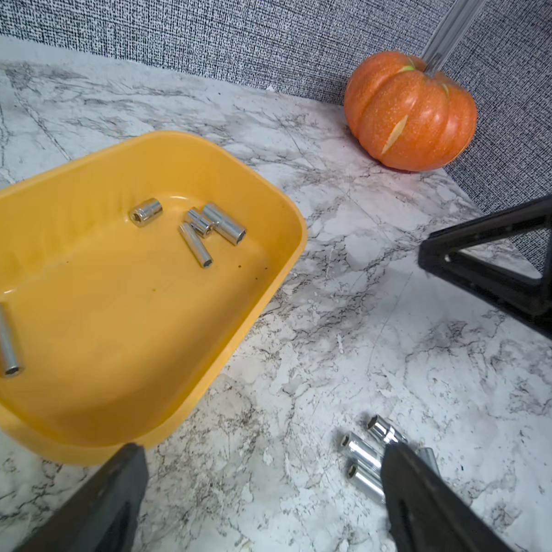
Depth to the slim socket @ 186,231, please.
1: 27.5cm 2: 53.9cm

1

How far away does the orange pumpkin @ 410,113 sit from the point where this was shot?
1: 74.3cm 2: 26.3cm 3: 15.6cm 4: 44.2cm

4

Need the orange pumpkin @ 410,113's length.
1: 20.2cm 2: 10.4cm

1

